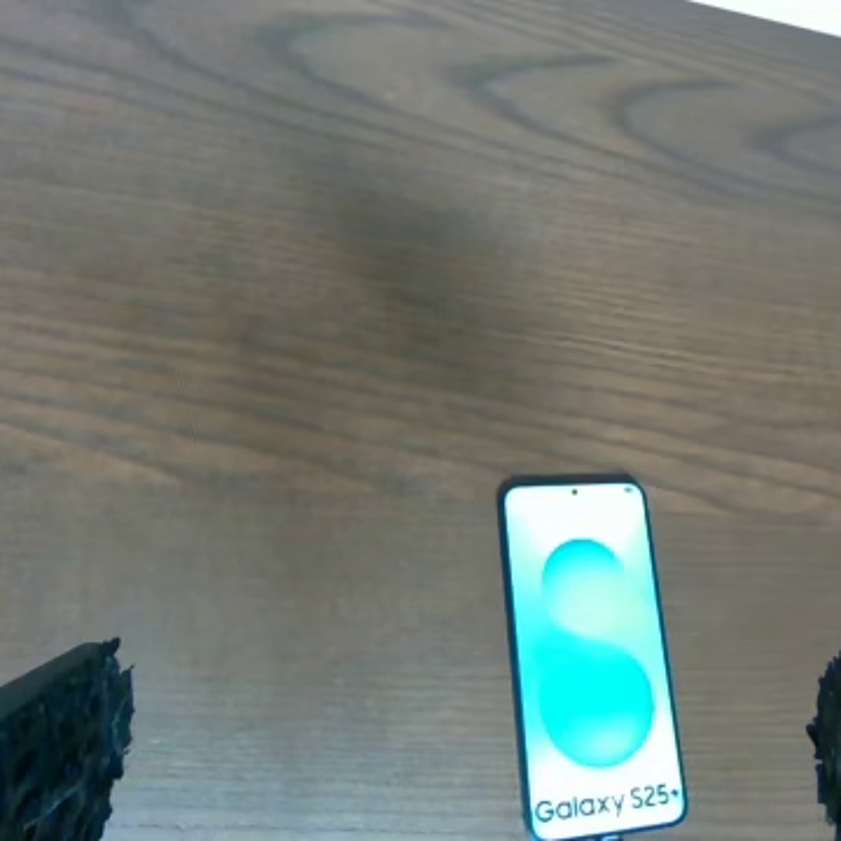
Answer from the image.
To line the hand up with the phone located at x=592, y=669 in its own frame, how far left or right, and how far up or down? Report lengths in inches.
2.0 to the right and 7.2 down
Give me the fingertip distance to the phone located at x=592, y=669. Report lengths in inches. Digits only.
10.7
